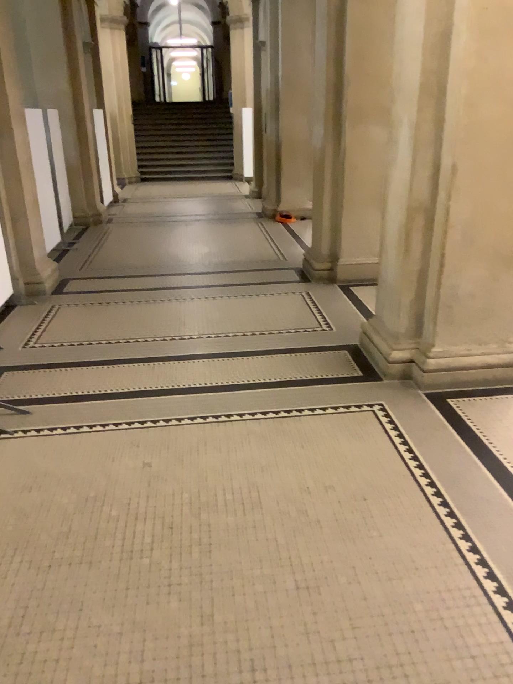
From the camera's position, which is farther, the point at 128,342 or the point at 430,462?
the point at 128,342

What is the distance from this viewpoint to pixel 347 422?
3.63 m

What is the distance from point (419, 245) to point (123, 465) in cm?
242

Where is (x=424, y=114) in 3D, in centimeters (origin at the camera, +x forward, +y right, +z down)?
(366, 110, -142)

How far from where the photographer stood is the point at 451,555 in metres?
2.51

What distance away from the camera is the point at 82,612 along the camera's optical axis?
2258 mm

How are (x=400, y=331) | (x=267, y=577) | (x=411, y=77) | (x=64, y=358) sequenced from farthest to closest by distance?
(x=64, y=358) → (x=400, y=331) → (x=411, y=77) → (x=267, y=577)

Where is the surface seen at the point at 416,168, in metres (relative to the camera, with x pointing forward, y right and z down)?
(3.80, 1.08, -1.12)

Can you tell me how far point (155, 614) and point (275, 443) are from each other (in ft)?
4.43

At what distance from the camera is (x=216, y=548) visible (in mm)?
2586

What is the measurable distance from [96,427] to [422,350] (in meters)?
2.29

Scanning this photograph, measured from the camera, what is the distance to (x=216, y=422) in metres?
3.67

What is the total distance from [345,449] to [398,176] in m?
1.96

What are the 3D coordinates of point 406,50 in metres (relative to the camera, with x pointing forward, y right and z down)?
(3.67, 0.98, -1.84)

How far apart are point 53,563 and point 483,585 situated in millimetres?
1850

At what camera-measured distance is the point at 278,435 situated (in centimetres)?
349

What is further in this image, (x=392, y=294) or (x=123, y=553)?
(x=392, y=294)

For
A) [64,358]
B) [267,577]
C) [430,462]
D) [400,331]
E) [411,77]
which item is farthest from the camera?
[64,358]

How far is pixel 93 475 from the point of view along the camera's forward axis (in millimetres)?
3123

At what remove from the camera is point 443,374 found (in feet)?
13.2

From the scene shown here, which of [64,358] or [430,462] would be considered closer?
[430,462]

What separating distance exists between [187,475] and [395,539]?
3.77 feet

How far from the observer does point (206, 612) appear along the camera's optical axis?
7.38 ft
